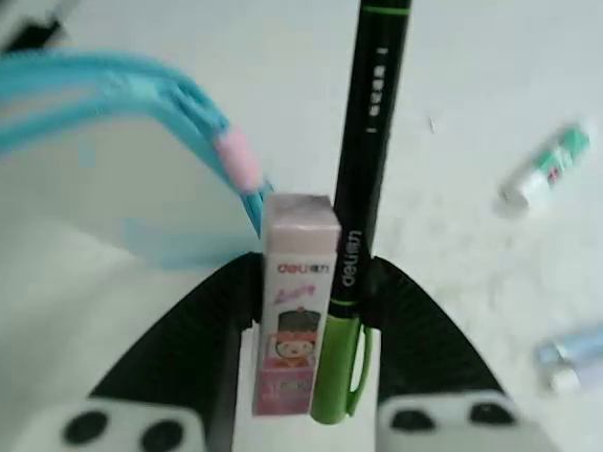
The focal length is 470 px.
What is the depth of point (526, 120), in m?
0.402
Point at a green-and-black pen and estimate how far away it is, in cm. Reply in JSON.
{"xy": [371, 106], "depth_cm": 11.3}
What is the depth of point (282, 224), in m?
0.120
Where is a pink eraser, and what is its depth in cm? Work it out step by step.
Location: (297, 306)
Edges: (263, 304), (326, 307)
Span in the image = sqrt((326 - 263)**2 + (307 - 304)**2) = 63 px
Real span ~ 1.7 cm
Distance from the camera = focal length * real span / span in the image = 470 * 1.7 / 63 = 12.7 cm
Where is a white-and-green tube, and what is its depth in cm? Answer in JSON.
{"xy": [549, 163], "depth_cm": 37.0}
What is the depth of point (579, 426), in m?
0.270
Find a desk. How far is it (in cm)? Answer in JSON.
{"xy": [479, 54], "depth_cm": 45.5}
